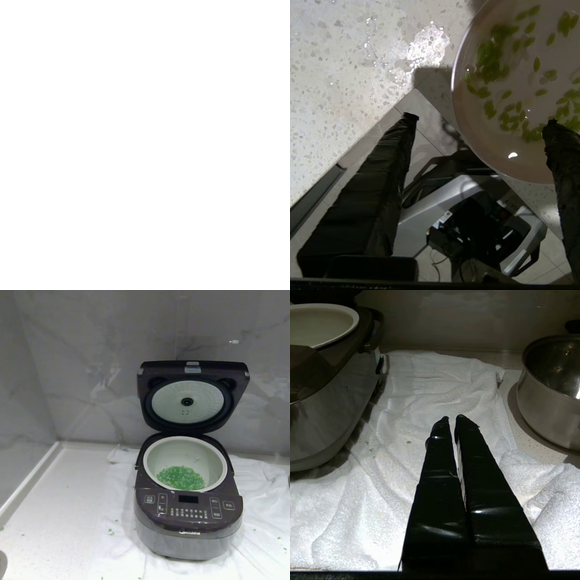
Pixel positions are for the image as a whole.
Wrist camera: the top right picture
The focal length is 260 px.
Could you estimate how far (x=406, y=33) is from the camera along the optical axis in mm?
178

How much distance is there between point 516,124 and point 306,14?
0.523 ft

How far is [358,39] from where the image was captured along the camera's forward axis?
0.596 ft

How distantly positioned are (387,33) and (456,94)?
68 millimetres

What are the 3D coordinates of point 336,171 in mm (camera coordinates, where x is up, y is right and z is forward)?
(-23, -85, 231)

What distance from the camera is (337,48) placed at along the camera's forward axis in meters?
0.18

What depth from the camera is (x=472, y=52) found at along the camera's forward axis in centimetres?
16.6

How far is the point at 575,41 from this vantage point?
0.16 m

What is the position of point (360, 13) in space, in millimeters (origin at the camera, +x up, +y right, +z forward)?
(86, -49, 176)

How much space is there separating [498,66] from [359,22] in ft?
0.32

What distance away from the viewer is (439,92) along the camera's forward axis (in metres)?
0.19

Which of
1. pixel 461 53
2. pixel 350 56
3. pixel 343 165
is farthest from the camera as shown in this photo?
pixel 343 165

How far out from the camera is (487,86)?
0.572 ft

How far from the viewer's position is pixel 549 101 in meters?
0.17

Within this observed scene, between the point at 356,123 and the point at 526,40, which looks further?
the point at 356,123

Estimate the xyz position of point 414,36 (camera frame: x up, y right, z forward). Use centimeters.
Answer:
(7.3, -1.3, 17.8)

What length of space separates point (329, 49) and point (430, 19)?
73 mm

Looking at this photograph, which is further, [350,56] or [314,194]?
[314,194]

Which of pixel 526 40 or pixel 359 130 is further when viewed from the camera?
pixel 359 130

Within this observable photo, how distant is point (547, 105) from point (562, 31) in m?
0.05

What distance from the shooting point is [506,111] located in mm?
179

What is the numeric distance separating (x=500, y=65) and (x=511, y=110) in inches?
1.25

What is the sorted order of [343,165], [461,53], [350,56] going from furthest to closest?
[343,165] → [350,56] → [461,53]
